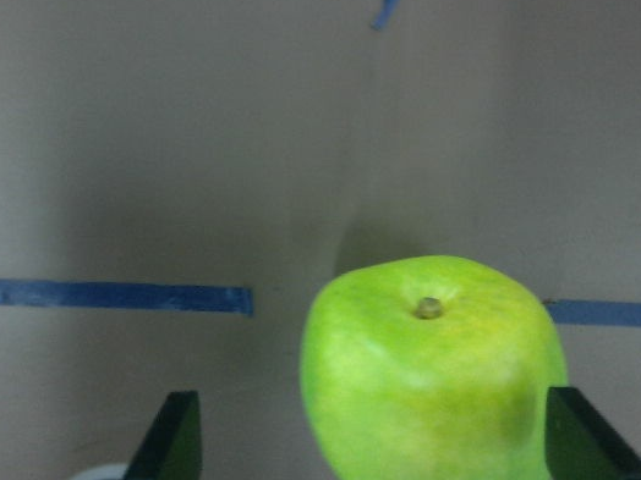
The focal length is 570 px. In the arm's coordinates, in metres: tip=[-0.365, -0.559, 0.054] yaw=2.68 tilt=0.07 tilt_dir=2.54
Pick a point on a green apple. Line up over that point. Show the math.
Green apple: pixel (432, 360)
Going straight down, the gripper lands at: (369, 401)
Offset right in the image ≈ 0.015 m
Offset up in the image ≈ 0.017 m
Image right, in the arm's axes = (cos(yaw), sin(yaw)) = (cos(2.68), sin(2.68)) = (-0.895, 0.445)
Image up, in the arm's axes = (-sin(yaw), cos(yaw)) = (-0.445, -0.895)
Move = offset right · image right + offset up · image up = 0.015 · (-0.895, 0.445) + 0.017 · (-0.445, -0.895) = (-0.021, -0.009) m
Target = tip + move = (-0.365, -0.559) + (-0.021, -0.009) = (-0.386, -0.568) m
Length of the move = √((-0.021)² + (-0.009)²) = 0.023 m
Lined up before moving (within 0.02 m)? 0.023 ≥ 0.02, so no
